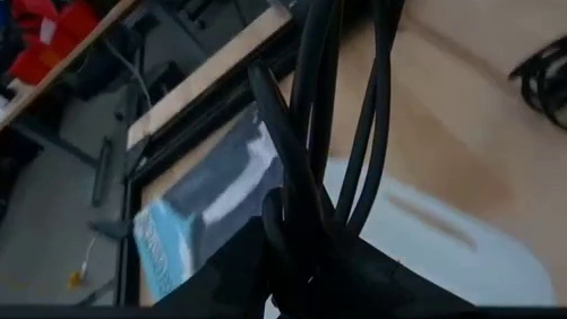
[request] Assess if the flat blue-and-black packet seen at 188,227 is at a larger distance from the camera than the surface at 309,96. Return JSON.
[reply] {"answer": true}
[request] What's the camera depth reading for the surface at 39,94? Use inches. Round it. Return JSON.
[reply] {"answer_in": 70}
[request] In terms of depth, which comes first from the camera: the surface at 87,117 or the surface at 183,200? Return JSON.
[reply] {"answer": "surface at 183,200"}
[request] How far back from the lens is the surface at 181,122? Use inches. Round it. Return JSON.
[reply] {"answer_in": 20}
